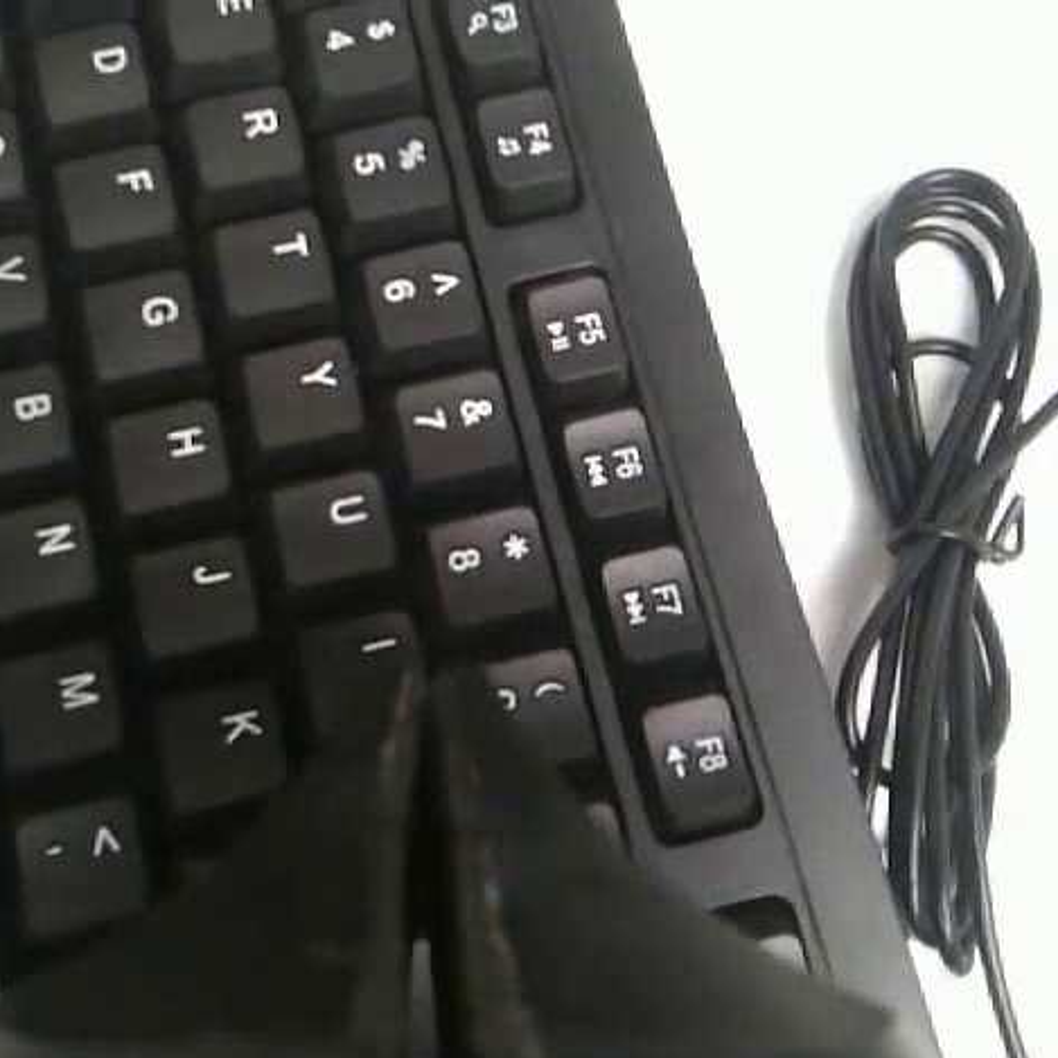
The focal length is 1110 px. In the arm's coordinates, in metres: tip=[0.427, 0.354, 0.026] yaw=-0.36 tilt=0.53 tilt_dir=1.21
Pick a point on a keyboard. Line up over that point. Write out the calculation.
Keyboard: at (143, 341)
Where the gripper would land: (420, 797)
Error right in the picture ≈ -0.038 m
Error up in the picture ≈ 0.058 m
Picture right, in the arm's axes = (cos(yaw), sin(yaw)) = (cos(-0.36), sin(-0.36)) = (0.936, -0.352)
Picture up, in the arm's axes = (-sin(yaw), cos(yaw)) = (0.352, 0.936)
Move = error right × picture right + error up × picture up = -0.038 × (0.936, -0.352) + 0.058 × (0.352, 0.936) = (-0.015, 0.068) m
New position = tip + move = (0.427, 0.354) + (-0.015, 0.068) = (0.412, 0.422) m
Length of the move = √((-0.015)² + 0.068²) = 0.070 m
Lined up before moving (within 0.02 m)? 0.070 ≥ 0.02, so no
